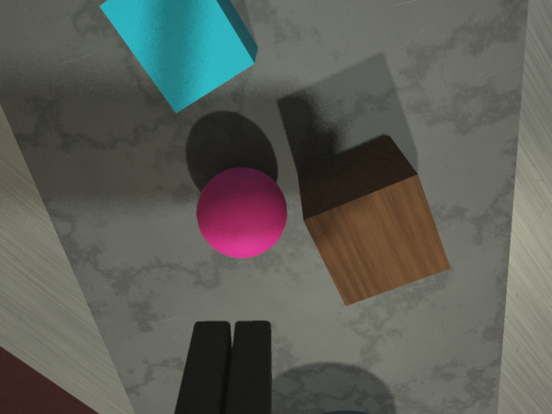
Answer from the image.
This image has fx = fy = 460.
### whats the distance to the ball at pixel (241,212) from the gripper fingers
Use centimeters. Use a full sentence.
From the end effector fingertips to the ball at pixel (241,212) it is 10 centimeters.

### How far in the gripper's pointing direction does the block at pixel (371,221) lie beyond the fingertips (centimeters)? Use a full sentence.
Along the gripper's pointing direction, the block at pixel (371,221) lies ahead of the fingertips by 9 centimeters.

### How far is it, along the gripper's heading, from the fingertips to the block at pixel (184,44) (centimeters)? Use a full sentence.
For the fingertips to be even with the block at pixel (184,44), the arm must advance 9 centimeters.

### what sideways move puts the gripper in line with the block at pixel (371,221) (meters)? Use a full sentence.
The left/right gap between the gripper fingers and the block at pixel (371,221) measures 0.05 meters to the right.

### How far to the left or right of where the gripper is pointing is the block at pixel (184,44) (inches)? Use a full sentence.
Measured sideways from the fingers, the position of the block at pixel (184,44) is 1 inch to the left.

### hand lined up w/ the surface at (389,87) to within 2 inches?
No

